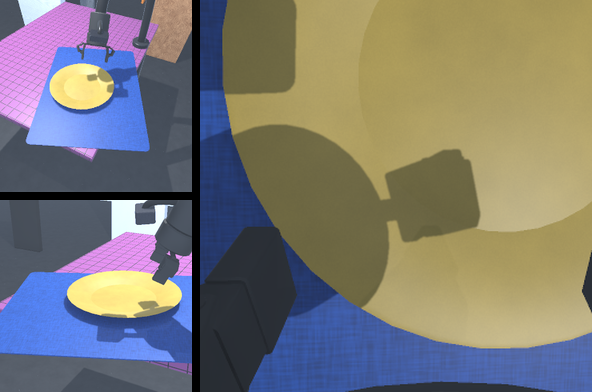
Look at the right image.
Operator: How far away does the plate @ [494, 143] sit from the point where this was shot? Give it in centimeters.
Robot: 19 centimeters
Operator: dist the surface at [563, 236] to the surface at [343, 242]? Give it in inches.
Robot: 4 inches
